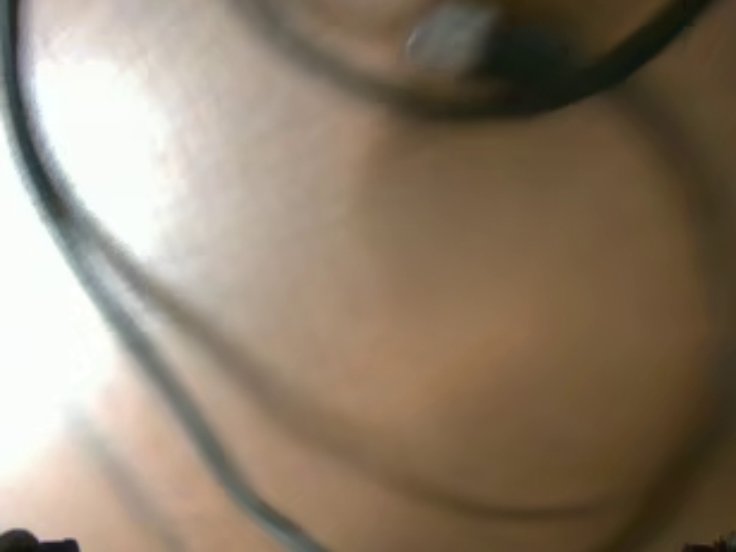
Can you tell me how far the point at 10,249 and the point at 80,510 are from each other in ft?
0.249

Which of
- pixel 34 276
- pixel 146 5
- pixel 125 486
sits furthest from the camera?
pixel 125 486

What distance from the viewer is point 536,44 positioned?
6.76 inches

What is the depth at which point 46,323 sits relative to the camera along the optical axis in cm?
19.2

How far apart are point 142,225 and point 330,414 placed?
0.068 metres

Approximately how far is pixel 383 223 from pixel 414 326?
28 mm

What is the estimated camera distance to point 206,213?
183mm

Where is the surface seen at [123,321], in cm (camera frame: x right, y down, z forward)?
(-6.0, 1.1, 19.2)

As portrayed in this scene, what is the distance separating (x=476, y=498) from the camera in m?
0.216

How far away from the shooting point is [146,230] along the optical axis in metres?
0.184

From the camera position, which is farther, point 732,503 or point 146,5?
point 732,503

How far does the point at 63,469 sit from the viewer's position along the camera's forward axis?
8.15 inches

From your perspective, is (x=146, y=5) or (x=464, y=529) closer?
(x=146, y=5)

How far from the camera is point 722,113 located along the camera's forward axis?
0.179 metres

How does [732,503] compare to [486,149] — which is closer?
[486,149]

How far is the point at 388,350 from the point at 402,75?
68 mm

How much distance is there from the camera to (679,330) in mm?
199

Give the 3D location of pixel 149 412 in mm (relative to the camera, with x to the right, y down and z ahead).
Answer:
(-57, 36, 202)

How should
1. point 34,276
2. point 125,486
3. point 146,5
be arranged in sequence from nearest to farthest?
point 146,5, point 34,276, point 125,486

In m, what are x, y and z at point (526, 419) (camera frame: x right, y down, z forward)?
(0.043, 0.039, 0.207)

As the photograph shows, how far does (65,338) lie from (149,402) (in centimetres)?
2.6

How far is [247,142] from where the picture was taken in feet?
0.582
